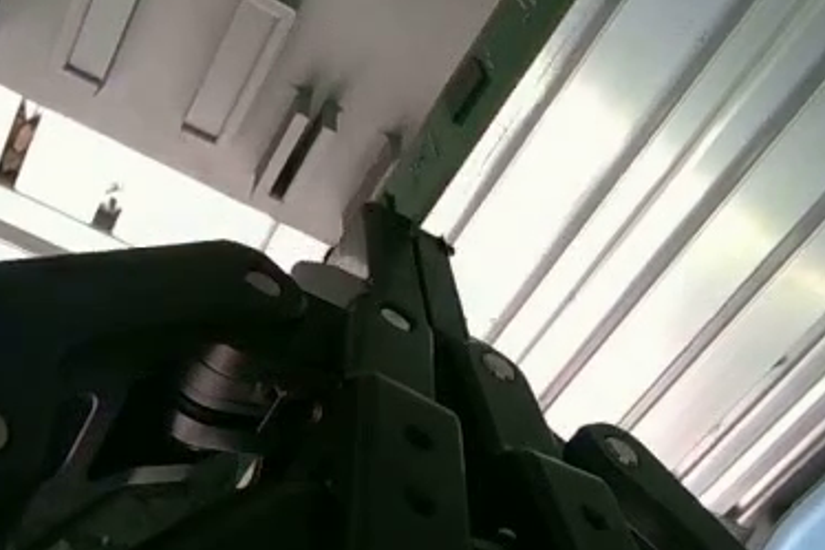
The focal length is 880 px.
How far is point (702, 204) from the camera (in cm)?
33.2
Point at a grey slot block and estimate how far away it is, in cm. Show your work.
Position in the image: (259, 29)
Edges: (213, 56), (263, 81)
Size in the image = sqrt((263 - 213)**2 + (81 - 56)**2) = 56 px
Actual size ~ 1.8 cm
Depth = focal length * actual size / size in the image = 880 * 1.8 / 56 = 28.3 cm
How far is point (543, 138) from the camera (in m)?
0.319
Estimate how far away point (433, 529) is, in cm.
8.2
